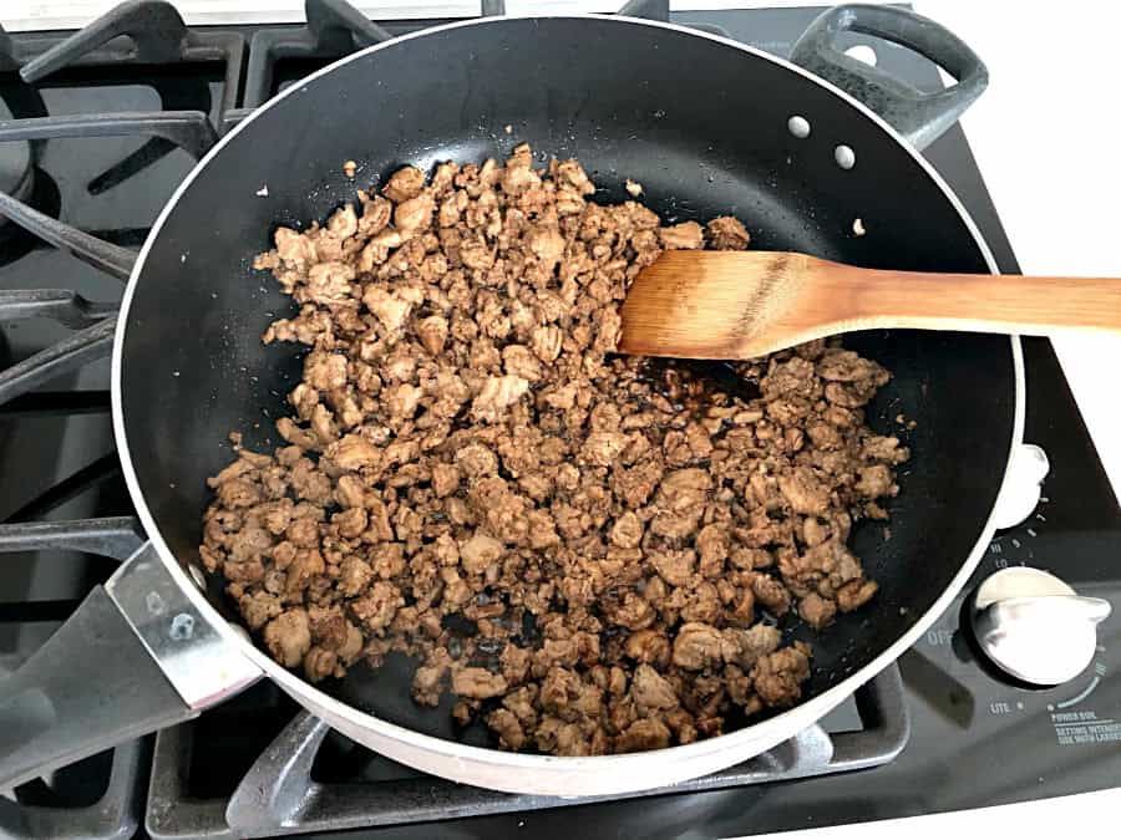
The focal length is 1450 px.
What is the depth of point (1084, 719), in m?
0.497
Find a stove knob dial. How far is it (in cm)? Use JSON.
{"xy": [1036, 625], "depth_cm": 48.4}
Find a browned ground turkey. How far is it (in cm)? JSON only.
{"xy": [539, 474], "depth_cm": 55.4}
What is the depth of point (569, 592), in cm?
52.8
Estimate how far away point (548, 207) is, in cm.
62.1
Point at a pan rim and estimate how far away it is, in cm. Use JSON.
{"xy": [533, 760], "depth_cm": 42.1}
